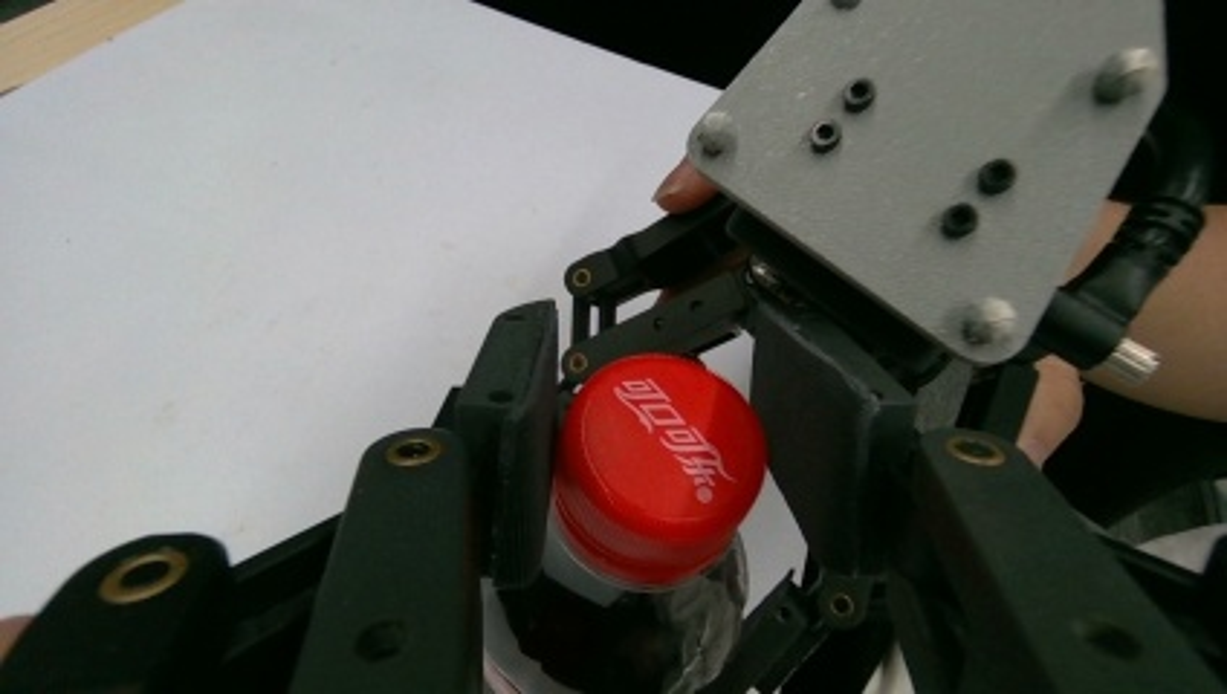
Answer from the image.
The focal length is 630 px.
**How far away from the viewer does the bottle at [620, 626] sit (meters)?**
About 0.117 meters

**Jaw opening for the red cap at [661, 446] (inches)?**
About 1.2 inches

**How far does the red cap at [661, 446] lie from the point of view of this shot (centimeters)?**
About 9.5 centimeters

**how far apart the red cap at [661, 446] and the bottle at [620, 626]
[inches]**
About 1.7 inches

